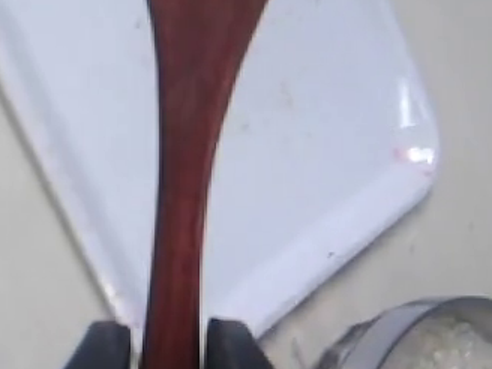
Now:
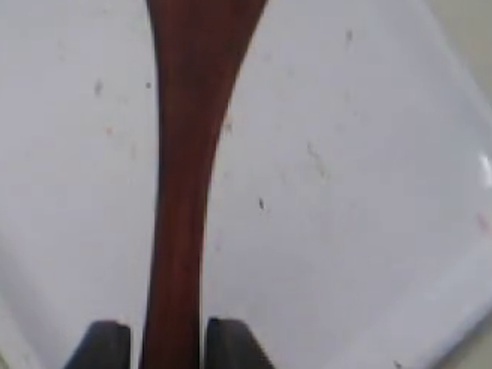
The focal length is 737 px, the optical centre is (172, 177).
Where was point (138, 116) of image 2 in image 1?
hidden
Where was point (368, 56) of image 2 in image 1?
[324, 16]
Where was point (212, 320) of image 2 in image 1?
on the gripper
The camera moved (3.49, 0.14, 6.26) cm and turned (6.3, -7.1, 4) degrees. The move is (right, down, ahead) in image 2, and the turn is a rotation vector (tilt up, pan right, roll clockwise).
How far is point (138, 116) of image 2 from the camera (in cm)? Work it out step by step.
Same point in image 1: hidden, so can't triangulate
Depth: about 22.5 cm
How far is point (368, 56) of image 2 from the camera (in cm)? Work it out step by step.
Same point in image 1: (324, 16)
Lens distortion: small
With the camera's turn undone = (324, 16) rotated by (-6.3, 7.1, -4) degrees = (409, 82)
Disparity in x = 409 - 368 = 41 px
Pixels from centre = 409 - 172 = 237 px
Depth = (focal length * move right - pixels from centre * move ahead) / disparity = (737 * 3.49 - 237 * 6.26) / 41 = (2572.13 - 1483.62) / 41 = 1088.51 / 41 = 26.5 cm
